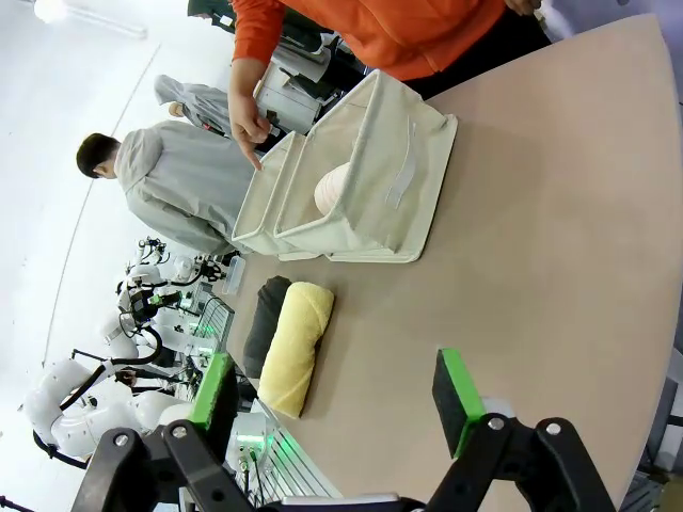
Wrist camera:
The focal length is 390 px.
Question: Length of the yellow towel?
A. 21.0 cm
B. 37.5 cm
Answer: A

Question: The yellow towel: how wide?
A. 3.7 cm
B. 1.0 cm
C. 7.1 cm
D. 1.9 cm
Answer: C

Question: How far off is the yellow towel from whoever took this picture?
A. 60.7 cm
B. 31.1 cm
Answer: A

